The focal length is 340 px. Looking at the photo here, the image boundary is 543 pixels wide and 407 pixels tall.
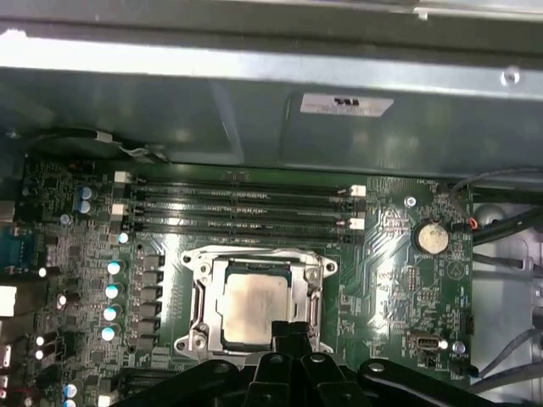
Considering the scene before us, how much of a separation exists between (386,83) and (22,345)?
0.822 ft

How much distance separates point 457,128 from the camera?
0.437ft

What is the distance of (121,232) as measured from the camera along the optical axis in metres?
0.21

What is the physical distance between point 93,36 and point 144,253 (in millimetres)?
164

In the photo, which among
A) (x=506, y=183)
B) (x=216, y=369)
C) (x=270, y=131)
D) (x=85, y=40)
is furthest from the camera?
(x=506, y=183)

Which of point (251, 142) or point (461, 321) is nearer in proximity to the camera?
point (251, 142)

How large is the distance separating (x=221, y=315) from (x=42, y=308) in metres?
0.12

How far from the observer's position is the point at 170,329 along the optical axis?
0.710ft

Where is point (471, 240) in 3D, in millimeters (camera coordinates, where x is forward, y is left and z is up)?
(225, -136, -22)

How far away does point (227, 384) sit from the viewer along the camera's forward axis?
0.343 feet

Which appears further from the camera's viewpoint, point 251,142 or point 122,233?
point 122,233

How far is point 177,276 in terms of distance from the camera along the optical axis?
8.62 inches

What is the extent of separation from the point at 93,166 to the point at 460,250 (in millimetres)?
252

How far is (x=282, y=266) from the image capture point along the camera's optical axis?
0.709 feet

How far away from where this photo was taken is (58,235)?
0.22 metres

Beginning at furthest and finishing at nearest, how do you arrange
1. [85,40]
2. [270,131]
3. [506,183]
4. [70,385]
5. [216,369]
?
1. [506,183]
2. [70,385]
3. [270,131]
4. [216,369]
5. [85,40]

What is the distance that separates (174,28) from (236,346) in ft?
0.62

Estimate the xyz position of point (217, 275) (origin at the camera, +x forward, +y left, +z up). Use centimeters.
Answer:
(21.3, 3.3, -4.3)

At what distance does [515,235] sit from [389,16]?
0.23 m

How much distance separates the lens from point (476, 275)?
237 mm

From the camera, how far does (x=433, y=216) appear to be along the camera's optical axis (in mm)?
225

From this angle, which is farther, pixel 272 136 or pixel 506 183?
pixel 506 183

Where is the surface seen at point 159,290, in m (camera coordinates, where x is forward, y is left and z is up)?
(0.215, 0.071, -0.053)
